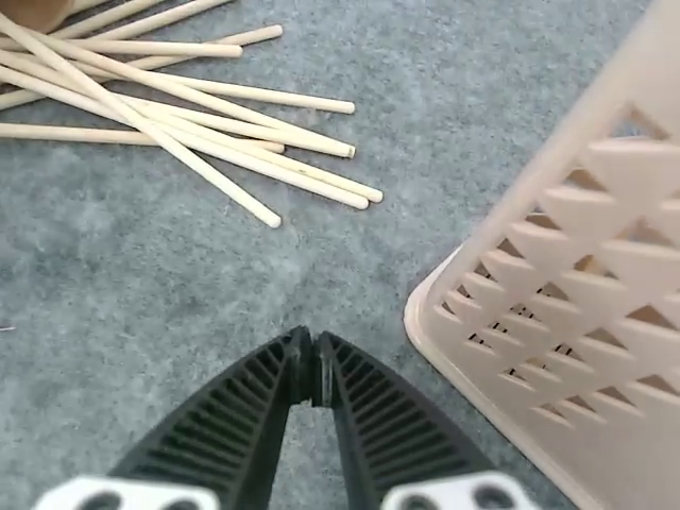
viewer distance to pixel (177, 26): 0.248m.
pixel (412, 109) depth (from camera): 0.244m.
pixel (415, 332) z distance from camera: 0.193m.
